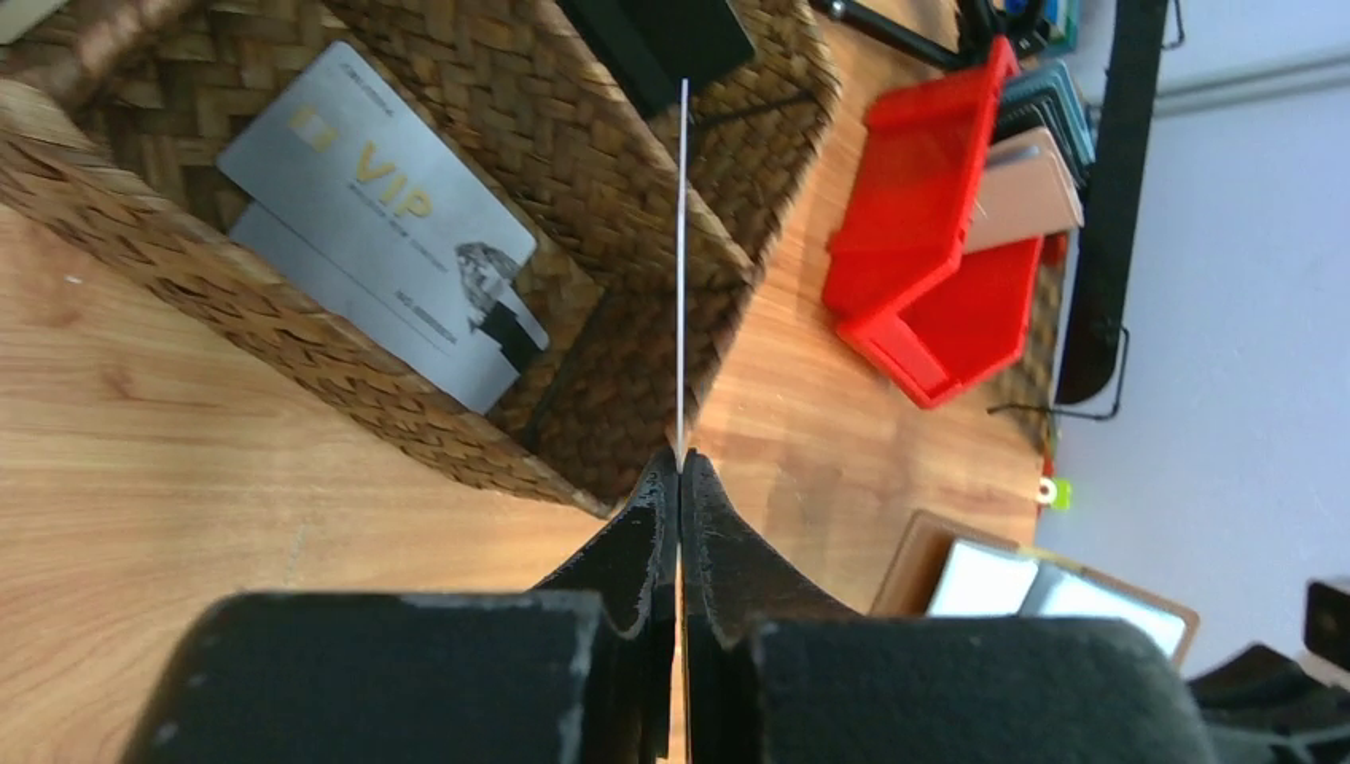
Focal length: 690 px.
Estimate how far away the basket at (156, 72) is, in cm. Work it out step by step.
Actual span ≈ 15.4 cm
Edges: (99, 257), (674, 257)
Span in pixels = 674 - 99 = 575 px
Depth = focal length * actual span / span in pixels = 690 * 15.4 / 575 = 18.5 cm
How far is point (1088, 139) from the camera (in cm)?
40.7
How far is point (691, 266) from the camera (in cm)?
23.5
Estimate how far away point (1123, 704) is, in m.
0.031
